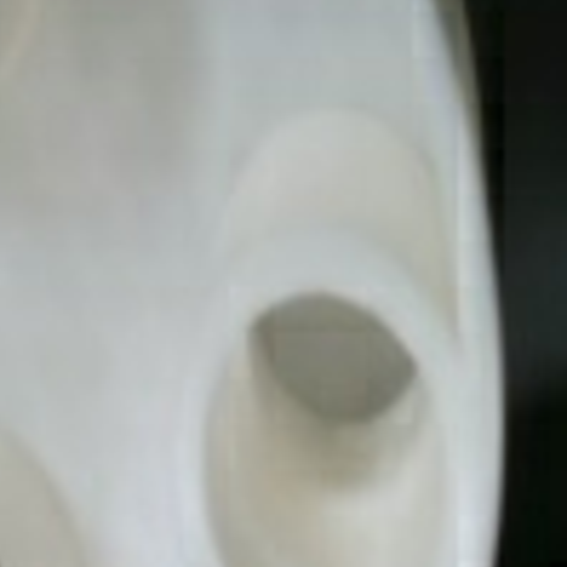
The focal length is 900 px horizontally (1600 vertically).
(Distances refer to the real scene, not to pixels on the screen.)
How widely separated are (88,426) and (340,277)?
0.152ft

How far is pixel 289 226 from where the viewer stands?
88 millimetres

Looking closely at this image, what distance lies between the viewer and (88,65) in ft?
0.346

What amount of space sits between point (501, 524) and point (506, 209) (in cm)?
2.7

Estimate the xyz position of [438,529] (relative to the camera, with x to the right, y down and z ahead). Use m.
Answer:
(0.016, 0.015, 0.095)

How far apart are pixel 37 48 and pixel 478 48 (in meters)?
0.052

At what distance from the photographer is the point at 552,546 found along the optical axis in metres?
0.125

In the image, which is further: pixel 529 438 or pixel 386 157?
pixel 529 438

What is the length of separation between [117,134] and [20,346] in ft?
0.074

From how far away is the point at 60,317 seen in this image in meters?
0.116

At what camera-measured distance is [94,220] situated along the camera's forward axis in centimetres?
11.1

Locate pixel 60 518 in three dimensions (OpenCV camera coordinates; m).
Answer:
(-0.029, 0.017, 0.123)

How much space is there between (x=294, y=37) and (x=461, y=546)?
3.6 cm

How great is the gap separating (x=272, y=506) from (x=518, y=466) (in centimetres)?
3.8

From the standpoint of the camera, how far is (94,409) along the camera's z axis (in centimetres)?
11.9

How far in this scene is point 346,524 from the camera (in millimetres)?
107

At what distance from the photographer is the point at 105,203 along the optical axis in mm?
110

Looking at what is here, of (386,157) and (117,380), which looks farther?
(117,380)

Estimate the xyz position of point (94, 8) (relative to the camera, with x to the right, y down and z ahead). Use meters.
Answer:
(-0.021, -0.018, 0.103)

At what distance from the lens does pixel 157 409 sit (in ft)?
0.385
